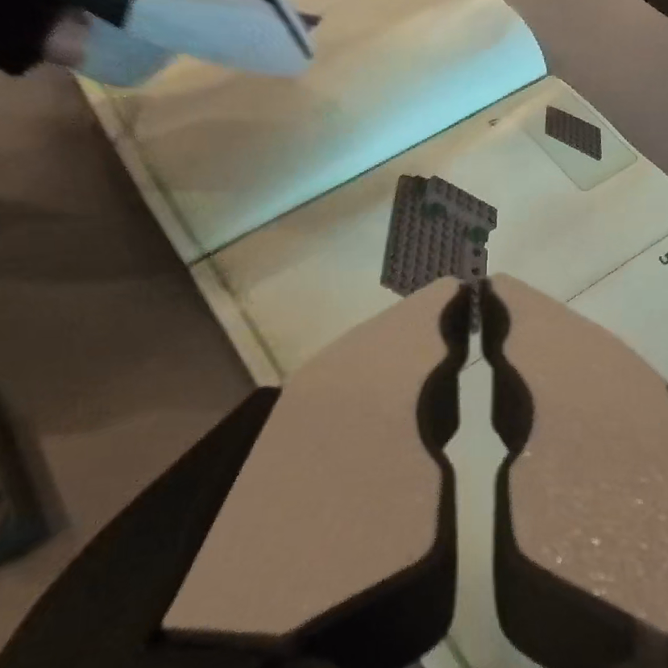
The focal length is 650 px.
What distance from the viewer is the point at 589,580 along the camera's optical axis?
6.4cm

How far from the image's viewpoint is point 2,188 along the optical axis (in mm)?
317

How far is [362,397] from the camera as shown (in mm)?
95

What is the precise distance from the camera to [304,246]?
0.261 metres

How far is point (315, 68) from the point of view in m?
0.304

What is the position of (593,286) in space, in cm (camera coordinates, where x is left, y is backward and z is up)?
(-9.7, -22.4, 1.8)

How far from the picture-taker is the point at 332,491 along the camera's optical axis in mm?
81

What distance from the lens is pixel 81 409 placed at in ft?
0.825

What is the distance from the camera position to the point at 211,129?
0.300m

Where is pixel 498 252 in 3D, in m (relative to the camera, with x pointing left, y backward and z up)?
(-0.065, -0.240, 0.032)

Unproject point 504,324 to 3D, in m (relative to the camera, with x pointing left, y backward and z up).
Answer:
(-0.030, -0.108, 0.002)

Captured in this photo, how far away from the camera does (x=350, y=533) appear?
0.075 m
